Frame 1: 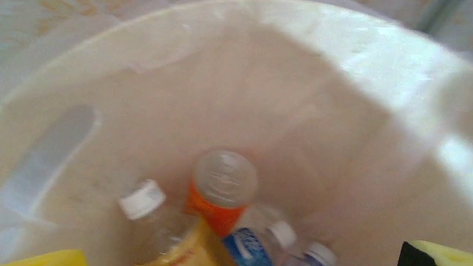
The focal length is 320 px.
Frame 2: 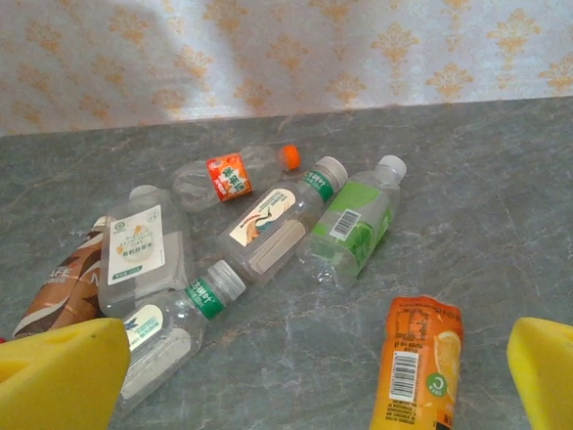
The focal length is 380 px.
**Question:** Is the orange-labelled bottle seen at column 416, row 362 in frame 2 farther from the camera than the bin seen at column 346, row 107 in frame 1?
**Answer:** Yes.

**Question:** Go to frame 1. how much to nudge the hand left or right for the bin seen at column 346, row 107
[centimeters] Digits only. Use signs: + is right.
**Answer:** +7.0

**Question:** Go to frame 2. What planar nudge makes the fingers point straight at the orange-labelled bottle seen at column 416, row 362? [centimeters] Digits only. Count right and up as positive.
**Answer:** [+7.2, -16.0]

